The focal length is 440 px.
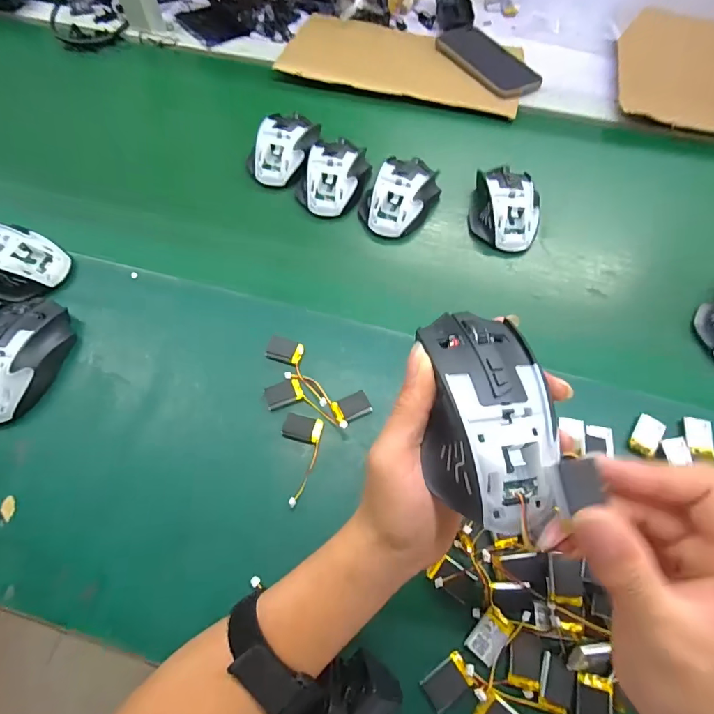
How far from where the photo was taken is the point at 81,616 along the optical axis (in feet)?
1.007

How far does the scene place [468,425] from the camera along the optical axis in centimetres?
20.6

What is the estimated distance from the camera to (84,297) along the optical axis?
0.440 m

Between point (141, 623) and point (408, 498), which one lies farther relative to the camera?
point (141, 623)

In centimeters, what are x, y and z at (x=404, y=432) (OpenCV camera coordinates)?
(2.4, 3.8, 22.0)

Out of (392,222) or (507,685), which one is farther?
(392,222)

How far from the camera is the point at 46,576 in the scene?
320mm

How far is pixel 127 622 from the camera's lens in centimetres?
30.6

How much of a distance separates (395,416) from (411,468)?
0.089 feet

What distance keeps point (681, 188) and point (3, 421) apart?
2.683 ft

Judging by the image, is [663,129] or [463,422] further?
[663,129]

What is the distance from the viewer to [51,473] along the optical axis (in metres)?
0.355

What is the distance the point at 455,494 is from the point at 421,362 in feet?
0.220

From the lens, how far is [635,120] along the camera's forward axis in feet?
1.915

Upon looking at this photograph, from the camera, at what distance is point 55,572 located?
322mm

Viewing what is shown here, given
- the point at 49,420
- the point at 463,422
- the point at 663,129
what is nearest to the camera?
the point at 463,422

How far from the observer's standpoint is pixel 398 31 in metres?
0.694

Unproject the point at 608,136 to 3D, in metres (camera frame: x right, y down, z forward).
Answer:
(0.349, -0.307, 0.610)

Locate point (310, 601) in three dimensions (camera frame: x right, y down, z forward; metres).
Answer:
(-0.025, 0.132, 0.237)

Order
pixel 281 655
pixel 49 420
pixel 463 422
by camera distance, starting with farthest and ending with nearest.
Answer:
pixel 49 420 > pixel 281 655 > pixel 463 422

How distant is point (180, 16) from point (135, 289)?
0.552 metres

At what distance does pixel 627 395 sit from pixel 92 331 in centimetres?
49.3

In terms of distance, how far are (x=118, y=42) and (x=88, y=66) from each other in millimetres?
63
